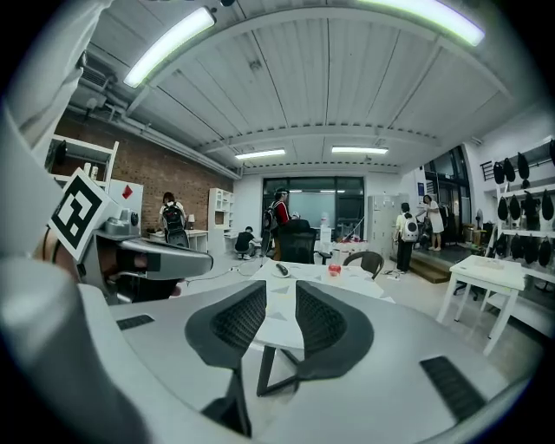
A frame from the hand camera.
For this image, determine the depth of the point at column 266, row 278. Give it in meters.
0.698 meters
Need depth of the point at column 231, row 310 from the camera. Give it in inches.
2.6 inches
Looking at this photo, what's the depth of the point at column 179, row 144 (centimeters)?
214.5 centimeters
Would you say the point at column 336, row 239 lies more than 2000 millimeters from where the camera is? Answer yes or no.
yes
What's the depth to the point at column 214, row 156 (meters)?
3.434 meters
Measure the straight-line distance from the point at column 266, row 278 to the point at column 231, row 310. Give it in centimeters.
69.7 centimeters
